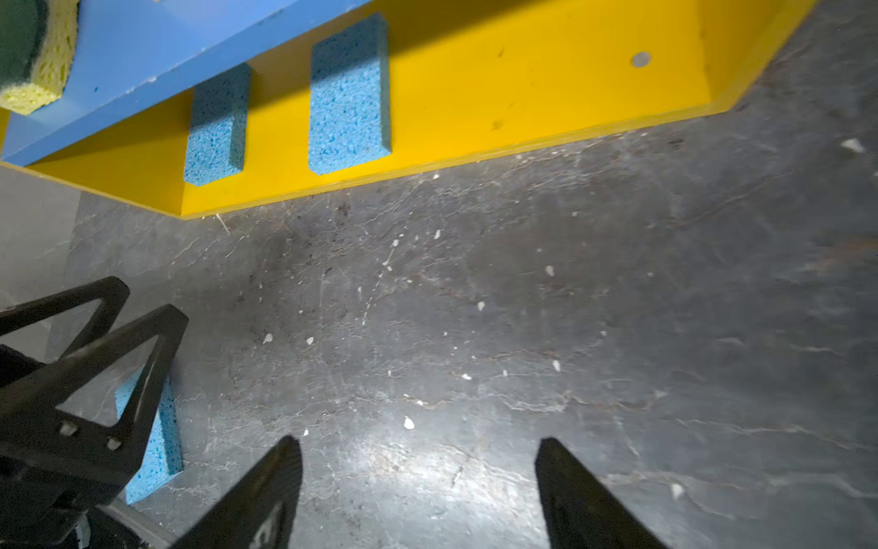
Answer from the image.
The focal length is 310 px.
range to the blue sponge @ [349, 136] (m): 0.26
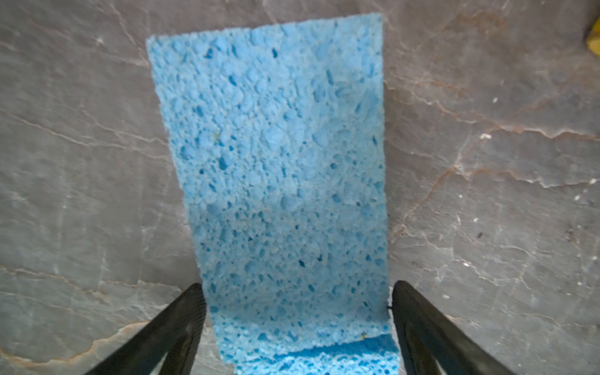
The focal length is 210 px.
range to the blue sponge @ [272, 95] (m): 0.07
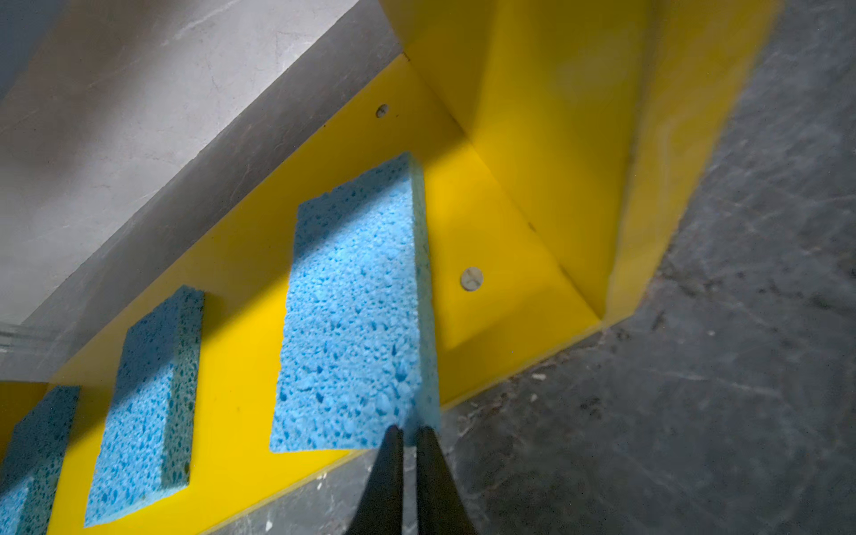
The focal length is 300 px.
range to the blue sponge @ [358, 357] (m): 0.12
